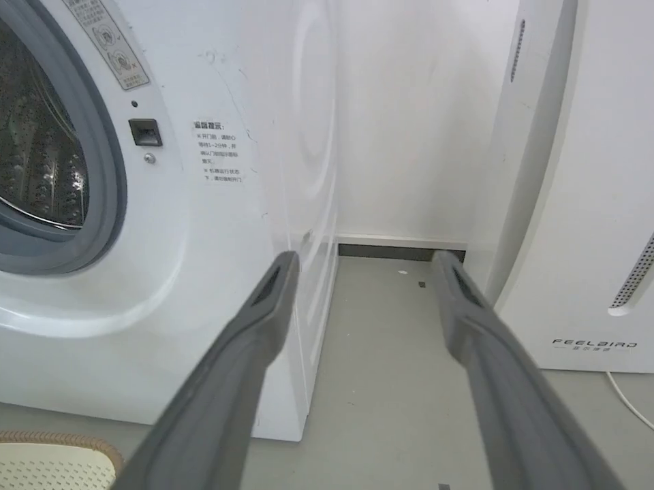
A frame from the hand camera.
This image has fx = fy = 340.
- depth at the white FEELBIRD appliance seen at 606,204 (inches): 15.0
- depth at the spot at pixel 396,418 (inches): 22.1
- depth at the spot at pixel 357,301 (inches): 31.8
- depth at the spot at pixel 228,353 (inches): 3.0
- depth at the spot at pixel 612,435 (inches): 19.7
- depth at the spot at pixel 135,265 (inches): 14.7
